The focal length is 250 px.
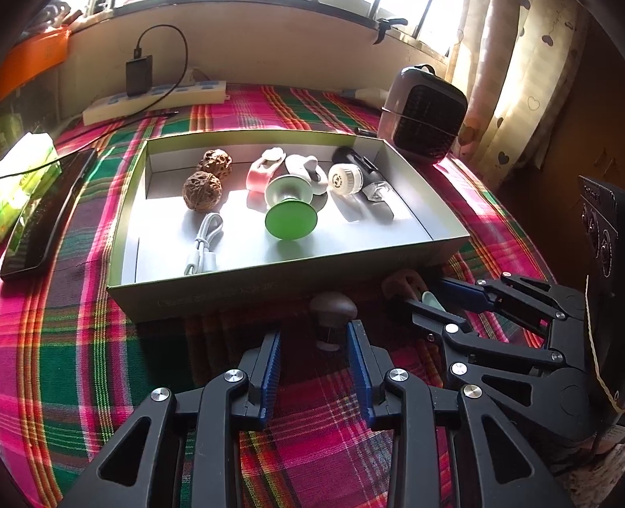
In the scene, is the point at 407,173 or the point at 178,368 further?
the point at 407,173

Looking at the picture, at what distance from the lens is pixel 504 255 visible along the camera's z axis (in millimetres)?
244

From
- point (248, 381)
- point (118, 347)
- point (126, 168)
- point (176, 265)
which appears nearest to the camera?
point (248, 381)

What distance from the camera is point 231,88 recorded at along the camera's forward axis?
389 millimetres

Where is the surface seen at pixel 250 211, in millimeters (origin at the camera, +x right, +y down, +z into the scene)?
(-46, -32, 178)

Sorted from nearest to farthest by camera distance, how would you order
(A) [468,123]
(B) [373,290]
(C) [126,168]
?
(B) [373,290], (C) [126,168], (A) [468,123]

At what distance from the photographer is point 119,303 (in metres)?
0.089

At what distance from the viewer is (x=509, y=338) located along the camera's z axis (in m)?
0.163

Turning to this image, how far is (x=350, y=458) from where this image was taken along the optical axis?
91mm

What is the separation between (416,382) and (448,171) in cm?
39.0

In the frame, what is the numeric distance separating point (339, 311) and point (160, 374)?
0.098m

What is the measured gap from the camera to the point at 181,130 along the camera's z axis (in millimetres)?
244

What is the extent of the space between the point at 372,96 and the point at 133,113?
45.0 cm

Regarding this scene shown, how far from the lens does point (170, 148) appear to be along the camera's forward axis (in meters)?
0.174

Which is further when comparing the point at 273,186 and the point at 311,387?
the point at 273,186

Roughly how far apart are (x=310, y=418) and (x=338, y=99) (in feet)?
1.831

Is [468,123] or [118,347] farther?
[468,123]

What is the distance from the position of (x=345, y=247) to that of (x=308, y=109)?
1.021 feet

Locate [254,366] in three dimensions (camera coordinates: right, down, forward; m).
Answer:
(-0.022, 0.042, 0.084)

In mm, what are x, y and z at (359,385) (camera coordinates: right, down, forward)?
(17, 47, 80)

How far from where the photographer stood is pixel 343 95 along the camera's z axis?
0.455 meters

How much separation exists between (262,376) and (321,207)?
0.148m

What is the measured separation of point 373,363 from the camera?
8.3 cm
